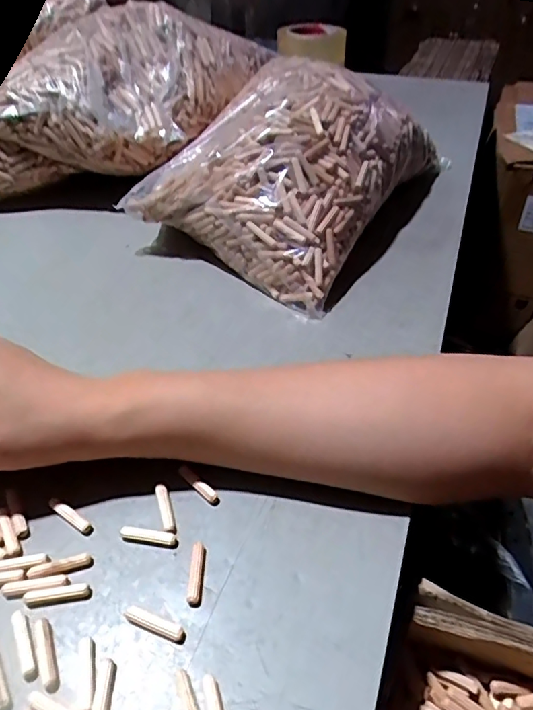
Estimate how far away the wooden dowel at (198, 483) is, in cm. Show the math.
Opposite edges: (180, 467), (218, 503)
Actual size ≈ 2.9 cm
Size in pixels = √((218 - 180)² + (503 - 467)²) = 52 px
Focal length ≈ 510 px
Distance = focal length × actual size / size in pixels = 510 × 2.9 / 52 = 28.4 cm
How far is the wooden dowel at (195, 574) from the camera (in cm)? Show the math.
Opposite edges: (199, 542), (193, 607)
Actual size ≈ 3.2 cm
Size in pixels = √((199 - 193)² + (607 - 542)²) = 65 px
Distance = focal length × actual size / size in pixels = 510 × 3.2 / 65 = 25.1 cm
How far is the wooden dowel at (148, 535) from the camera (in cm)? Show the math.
Opposite edges: (119, 531), (177, 541)
Actual size ≈ 3.0 cm
Size in pixels = √((177 - 119)² + (541 - 531)²) = 59 px
Distance = focal length × actual size / size in pixels = 510 × 3.0 / 59 = 25.9 cm
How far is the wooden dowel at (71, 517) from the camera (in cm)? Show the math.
Opposite edges: (51, 501), (91, 532)
Actual size ≈ 2.7 cm
Size in pixels = √((91 - 51)² + (532 - 501)²) = 51 px
Distance = focal length × actual size / size in pixels = 510 × 2.7 / 51 = 27.0 cm
